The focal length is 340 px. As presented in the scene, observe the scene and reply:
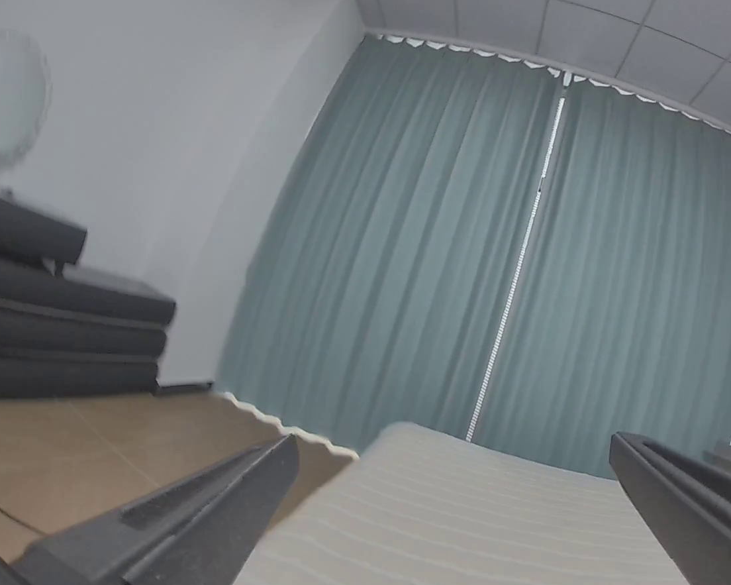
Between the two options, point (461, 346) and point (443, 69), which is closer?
point (461, 346)

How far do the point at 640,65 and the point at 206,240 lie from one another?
296.8cm

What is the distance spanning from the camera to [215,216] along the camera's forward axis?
1965 millimetres

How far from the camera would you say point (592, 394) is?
5.223 ft

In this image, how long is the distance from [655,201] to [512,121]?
3.546 ft

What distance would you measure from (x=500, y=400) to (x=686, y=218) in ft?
5.463

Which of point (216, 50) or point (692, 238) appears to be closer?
point (692, 238)

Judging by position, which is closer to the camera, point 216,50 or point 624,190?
point 624,190

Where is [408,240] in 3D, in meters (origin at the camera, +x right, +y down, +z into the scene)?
(0.255, -0.314, 2.054)

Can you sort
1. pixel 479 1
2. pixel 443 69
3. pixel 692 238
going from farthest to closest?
pixel 443 69 > pixel 479 1 > pixel 692 238

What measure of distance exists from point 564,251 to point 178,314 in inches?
89.04

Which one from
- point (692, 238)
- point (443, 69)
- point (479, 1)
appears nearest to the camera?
point (692, 238)

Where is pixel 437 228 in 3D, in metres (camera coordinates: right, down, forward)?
(0.422, -0.381, 2.008)

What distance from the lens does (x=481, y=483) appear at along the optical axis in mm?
1037

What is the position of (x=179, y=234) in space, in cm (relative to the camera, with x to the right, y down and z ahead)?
(-113.3, -33.1, 200.9)

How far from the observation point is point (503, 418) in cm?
173.0

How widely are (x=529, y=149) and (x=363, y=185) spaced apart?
110.0 cm

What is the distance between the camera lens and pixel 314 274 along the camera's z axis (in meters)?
2.214

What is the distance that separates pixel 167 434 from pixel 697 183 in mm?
3407

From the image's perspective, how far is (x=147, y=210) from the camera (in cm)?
194.2

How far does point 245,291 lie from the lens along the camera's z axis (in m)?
2.359

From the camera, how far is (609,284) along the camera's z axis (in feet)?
5.367

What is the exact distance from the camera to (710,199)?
1461 mm
